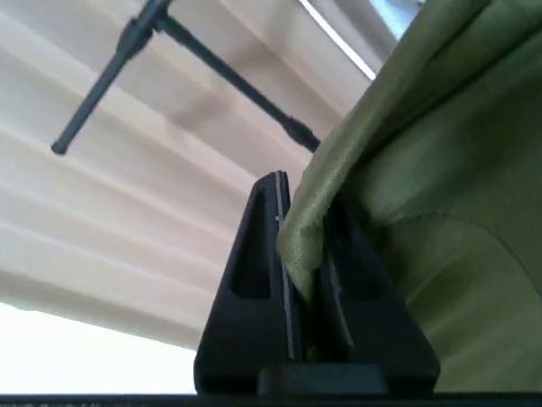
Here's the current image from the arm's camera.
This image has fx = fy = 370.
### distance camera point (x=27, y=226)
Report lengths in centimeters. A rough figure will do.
110 cm

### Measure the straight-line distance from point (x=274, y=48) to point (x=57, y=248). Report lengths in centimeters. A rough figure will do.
94 cm

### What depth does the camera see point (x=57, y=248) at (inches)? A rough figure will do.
47 in

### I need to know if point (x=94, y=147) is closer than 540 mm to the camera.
No

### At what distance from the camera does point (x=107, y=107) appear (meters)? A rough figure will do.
0.85 m

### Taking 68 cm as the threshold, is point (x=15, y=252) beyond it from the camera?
Yes

